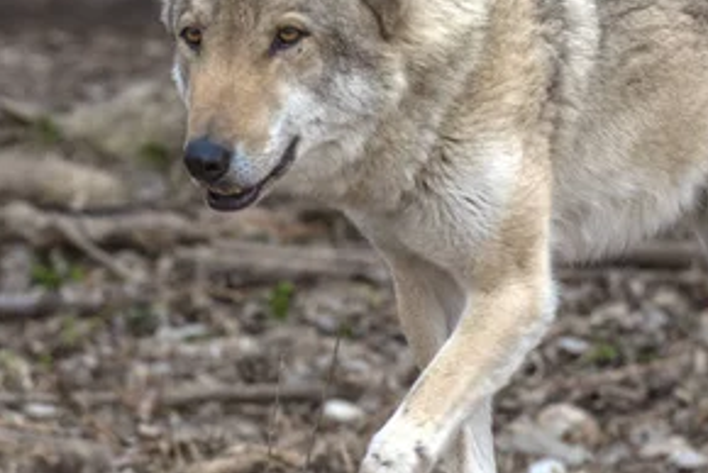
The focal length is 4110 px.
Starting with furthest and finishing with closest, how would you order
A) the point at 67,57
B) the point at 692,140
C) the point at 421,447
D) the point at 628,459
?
the point at 67,57, the point at 628,459, the point at 692,140, the point at 421,447

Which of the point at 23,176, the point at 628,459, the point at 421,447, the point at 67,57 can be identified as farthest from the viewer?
the point at 67,57

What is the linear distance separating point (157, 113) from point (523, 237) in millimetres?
7613

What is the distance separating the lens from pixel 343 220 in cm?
1531

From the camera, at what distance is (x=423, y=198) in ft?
27.9

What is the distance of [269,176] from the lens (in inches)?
320

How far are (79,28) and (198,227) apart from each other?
19.8 ft

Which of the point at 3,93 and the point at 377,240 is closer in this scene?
the point at 377,240

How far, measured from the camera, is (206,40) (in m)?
8.28

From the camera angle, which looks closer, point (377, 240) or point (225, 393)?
point (377, 240)

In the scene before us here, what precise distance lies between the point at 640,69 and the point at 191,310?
5099 mm

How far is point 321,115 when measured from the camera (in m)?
8.26

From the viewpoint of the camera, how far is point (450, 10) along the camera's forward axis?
8.60 m

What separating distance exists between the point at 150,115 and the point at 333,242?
1160mm

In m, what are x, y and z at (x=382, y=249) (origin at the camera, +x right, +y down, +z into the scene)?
(0.06, 0.03, 8.97)

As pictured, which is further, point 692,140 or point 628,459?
point 628,459

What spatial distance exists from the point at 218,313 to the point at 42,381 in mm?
1199

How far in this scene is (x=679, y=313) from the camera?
14.3m

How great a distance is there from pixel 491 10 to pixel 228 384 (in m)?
4.66

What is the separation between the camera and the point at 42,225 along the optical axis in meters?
14.9

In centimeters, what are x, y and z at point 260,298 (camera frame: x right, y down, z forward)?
(-33, 22, 1452)

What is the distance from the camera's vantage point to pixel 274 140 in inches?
316

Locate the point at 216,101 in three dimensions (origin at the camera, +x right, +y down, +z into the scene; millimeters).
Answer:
(-268, -264, 7995)
